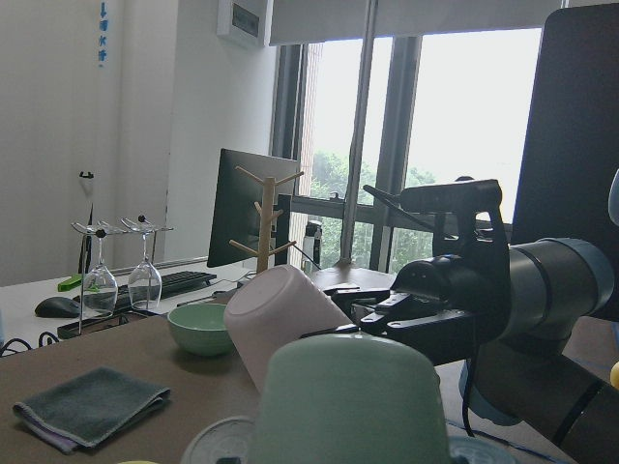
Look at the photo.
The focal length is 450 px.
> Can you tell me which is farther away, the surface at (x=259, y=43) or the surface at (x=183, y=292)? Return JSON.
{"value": "surface at (x=259, y=43)"}
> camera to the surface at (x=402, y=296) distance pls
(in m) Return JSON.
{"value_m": 0.35}
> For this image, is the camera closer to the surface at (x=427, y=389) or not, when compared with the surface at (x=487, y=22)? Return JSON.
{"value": true}
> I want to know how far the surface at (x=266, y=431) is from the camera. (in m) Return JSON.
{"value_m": 0.13}
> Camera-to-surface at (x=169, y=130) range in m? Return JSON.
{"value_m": 2.42}
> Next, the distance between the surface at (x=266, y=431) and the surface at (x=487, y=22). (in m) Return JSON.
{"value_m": 2.77}
